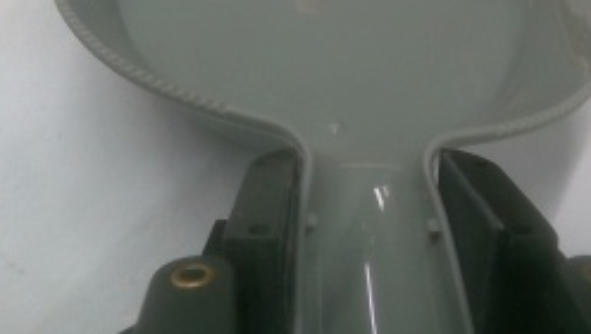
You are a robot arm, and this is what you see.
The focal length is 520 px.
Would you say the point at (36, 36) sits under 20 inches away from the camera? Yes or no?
yes
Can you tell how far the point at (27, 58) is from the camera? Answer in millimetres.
187 millimetres
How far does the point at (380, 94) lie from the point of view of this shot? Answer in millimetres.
184 millimetres
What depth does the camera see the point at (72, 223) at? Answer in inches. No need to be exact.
6 inches
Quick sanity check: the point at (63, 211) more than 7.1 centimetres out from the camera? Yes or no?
yes
